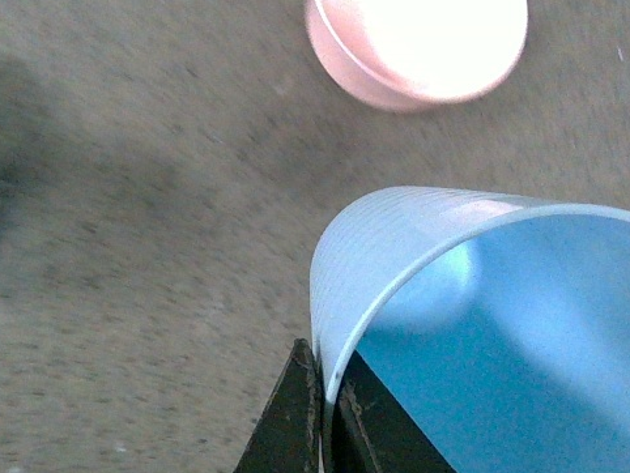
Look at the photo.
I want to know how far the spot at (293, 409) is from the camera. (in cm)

7.8

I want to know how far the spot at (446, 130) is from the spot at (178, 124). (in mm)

151

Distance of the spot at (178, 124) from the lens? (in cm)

25.5

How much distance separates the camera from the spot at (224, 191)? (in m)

0.258

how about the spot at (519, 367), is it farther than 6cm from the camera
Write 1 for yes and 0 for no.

1

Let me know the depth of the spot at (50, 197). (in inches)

9.1

